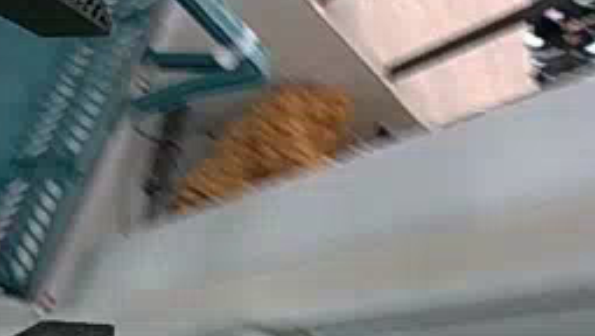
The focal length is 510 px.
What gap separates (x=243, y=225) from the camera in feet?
0.765

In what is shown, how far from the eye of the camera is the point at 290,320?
27.2cm

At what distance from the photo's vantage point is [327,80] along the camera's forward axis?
1207 mm

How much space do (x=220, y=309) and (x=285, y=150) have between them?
31.37 inches

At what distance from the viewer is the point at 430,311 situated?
0.242 meters

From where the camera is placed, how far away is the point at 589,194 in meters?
0.149

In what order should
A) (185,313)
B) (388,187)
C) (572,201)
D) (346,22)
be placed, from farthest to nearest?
(346,22), (185,313), (388,187), (572,201)

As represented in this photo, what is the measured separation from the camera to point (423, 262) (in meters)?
0.195

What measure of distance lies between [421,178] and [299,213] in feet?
0.179

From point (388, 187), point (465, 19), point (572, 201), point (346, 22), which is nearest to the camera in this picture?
point (572, 201)

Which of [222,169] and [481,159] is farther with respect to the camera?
[222,169]

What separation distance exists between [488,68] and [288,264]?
214.4 centimetres

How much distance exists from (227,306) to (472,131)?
155 millimetres

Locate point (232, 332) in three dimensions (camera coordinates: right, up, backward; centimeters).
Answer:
(-3.9, -9.9, -30.3)

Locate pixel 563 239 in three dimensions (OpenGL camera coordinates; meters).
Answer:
(0.090, -0.024, -0.170)

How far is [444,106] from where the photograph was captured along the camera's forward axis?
151.9 centimetres

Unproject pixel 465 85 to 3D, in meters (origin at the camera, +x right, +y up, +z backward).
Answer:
(0.586, 0.289, -1.771)

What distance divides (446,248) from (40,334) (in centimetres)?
13.6

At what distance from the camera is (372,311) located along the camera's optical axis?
250 millimetres

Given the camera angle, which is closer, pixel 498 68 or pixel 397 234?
pixel 397 234

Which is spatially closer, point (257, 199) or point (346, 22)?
point (257, 199)

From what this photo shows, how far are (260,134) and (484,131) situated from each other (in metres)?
0.951

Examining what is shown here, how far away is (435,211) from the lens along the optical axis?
17.5 cm
